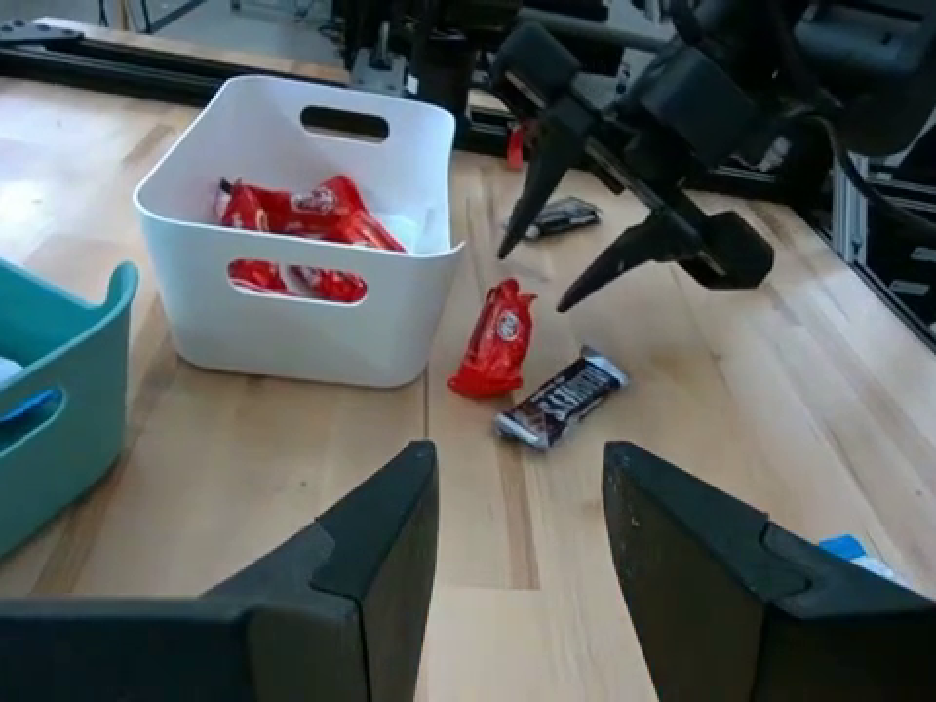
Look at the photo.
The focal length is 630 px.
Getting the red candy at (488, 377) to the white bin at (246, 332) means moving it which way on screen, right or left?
left
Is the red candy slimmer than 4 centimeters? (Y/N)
Y
